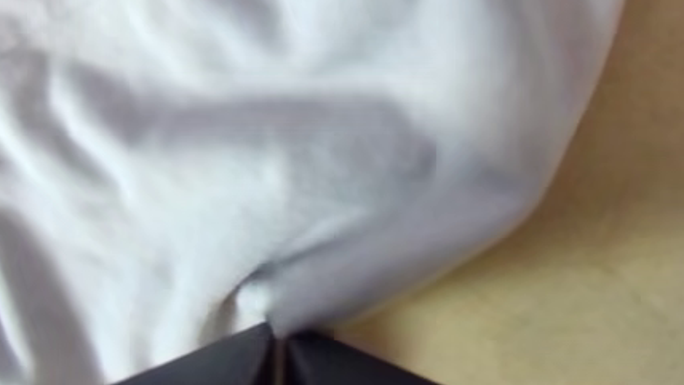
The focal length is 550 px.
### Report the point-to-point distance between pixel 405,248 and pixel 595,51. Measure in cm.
4.8 cm

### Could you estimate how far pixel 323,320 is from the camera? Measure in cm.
10.5 cm

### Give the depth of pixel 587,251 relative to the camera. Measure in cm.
10.2 cm

